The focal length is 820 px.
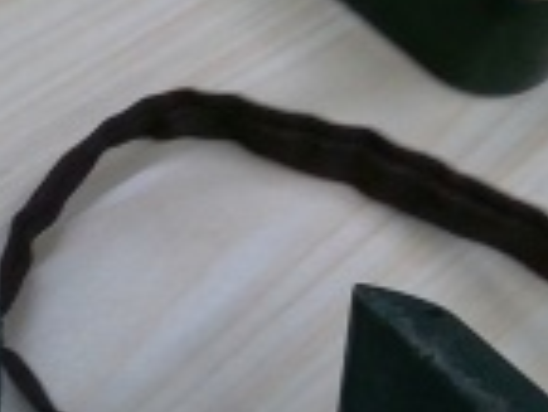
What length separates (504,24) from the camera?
0.183 meters

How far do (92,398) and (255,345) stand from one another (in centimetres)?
3.3

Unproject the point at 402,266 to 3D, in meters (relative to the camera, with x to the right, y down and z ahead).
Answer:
(0.025, 0.013, 0.177)

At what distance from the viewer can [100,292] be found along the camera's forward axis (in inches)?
6.36

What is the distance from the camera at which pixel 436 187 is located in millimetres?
182

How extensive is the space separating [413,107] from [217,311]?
0.068 m

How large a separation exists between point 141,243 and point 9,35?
6.3 centimetres

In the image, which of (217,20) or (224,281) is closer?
(224,281)

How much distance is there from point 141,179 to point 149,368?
0.043 m

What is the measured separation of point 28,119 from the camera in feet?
0.589

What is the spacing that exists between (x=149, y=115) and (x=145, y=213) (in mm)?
21

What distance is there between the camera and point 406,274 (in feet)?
0.577

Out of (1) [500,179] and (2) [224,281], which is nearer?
(2) [224,281]

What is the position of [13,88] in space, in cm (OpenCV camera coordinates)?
(-5.9, -2.7, 18.3)

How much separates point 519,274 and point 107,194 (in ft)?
0.282

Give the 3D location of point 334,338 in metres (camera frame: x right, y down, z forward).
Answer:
(0.011, 0.026, 0.166)

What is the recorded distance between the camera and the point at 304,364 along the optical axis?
162mm

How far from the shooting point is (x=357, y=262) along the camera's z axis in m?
0.175

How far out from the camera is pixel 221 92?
0.182m

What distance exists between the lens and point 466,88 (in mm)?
200

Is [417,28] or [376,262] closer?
[376,262]
